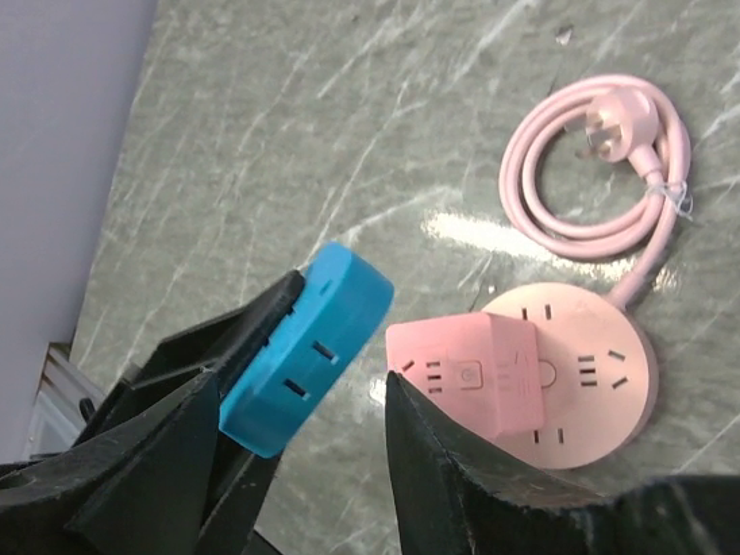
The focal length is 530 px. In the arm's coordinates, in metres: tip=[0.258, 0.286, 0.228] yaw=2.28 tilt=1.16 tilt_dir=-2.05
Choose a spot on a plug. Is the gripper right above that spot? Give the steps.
Plug: pixel (308, 345)
Where the gripper would land: (307, 387)
Error right in the picture ≈ 0.003 m
Error up in the picture ≈ 0.012 m
Picture right, in the arm's axes = (cos(yaw), sin(yaw)) = (cos(2.28), sin(2.28)) = (-0.651, 0.759)
Picture up, in the arm's axes = (-sin(yaw), cos(yaw)) = (-0.759, -0.651)
Move = error right × picture right + error up × picture up = 0.003 × (-0.651, 0.759) + 0.012 × (-0.759, -0.651) = (-0.011, -0.006) m
New position = tip + move = (0.258, 0.286) + (-0.011, -0.006) = (0.247, 0.280) m
Distance to move = √((-0.011)² + (-0.006)²) = 0.013 m
Lined up (within 0.02 m)? 0.013 < 0.02, so yes
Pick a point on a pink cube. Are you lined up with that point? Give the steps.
Pink cube: pixel (477, 372)
Where the gripper would land: (307, 387)
Error right in the picture ≈ -0.005 m (measured in the arm's xy plane; from this camera angle, the point appears right of the landing spot)
Error up in the picture ≈ 0.008 m
Picture right, in the arm's axes = (cos(yaw), sin(yaw)) = (cos(2.28), sin(2.28)) = (-0.651, 0.759)
Picture up, in the arm's axes = (-sin(yaw), cos(yaw)) = (-0.759, -0.651)
Move = error right × picture right + error up × picture up = -0.005 × (-0.651, 0.759) + 0.008 × (-0.759, -0.651) = (-0.003, -0.009) m
New position = tip + move = (0.258, 0.286) + (-0.003, -0.009) = (0.255, 0.277) m
Distance to move = √((-0.003)² + (-0.009)²) = 0.009 m
Lined up (within 0.02 m)? 0.009 < 0.02, so yes
